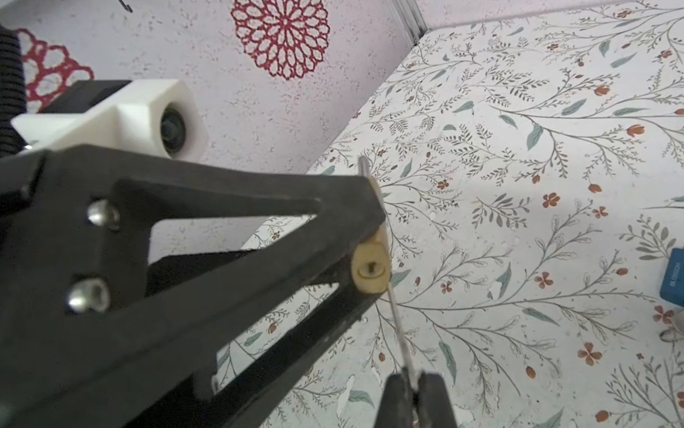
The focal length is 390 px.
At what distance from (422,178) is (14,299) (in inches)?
16.23

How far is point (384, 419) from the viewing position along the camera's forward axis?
0.080 metres

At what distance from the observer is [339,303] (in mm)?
122

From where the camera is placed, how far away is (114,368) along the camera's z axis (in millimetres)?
78

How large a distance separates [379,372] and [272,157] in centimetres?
43.7

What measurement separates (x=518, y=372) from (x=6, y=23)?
0.613m

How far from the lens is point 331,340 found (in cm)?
12.2

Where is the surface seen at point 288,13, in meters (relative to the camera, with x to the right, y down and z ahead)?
(-0.085, -0.316, 0.647)

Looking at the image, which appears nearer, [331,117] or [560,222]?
[560,222]

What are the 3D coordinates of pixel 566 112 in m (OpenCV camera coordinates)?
(0.251, -0.106, 0.383)

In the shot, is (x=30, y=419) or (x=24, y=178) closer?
(x=30, y=419)

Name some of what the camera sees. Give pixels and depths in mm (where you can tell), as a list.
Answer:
- keyhole (370, 269): 117 mm
- table (613, 111): 345 mm
- thin key (399, 325)

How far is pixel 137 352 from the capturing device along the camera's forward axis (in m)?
0.080

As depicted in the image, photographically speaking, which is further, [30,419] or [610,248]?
[610,248]

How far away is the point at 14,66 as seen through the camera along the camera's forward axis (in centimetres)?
17.3

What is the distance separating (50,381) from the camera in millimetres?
75

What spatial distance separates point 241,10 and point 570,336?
1.975 ft

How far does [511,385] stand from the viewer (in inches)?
10.47
